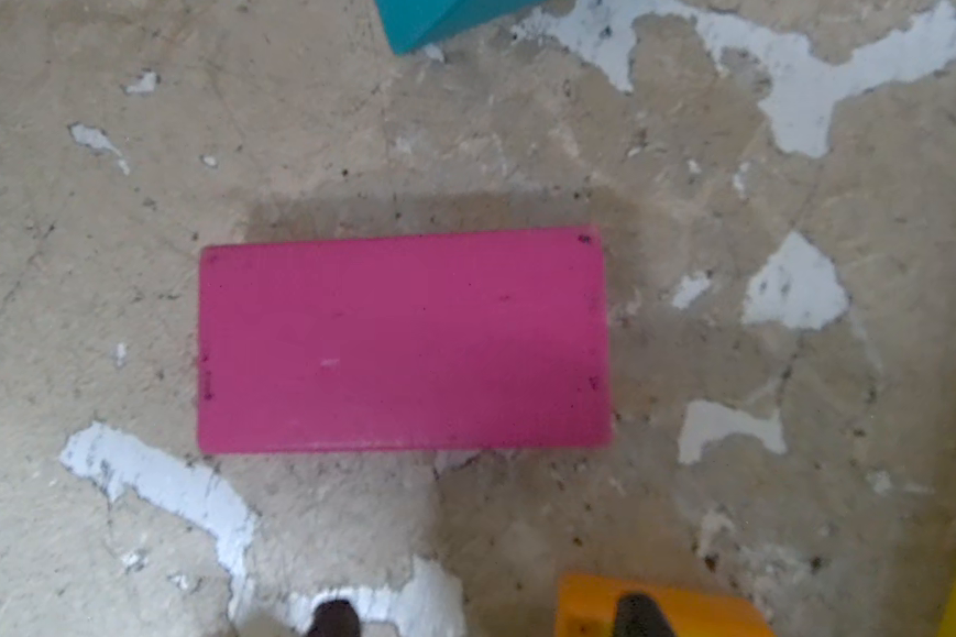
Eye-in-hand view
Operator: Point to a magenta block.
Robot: 402,339
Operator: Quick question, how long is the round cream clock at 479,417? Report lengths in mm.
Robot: This image doesn't seem to have a round cream clock in it.
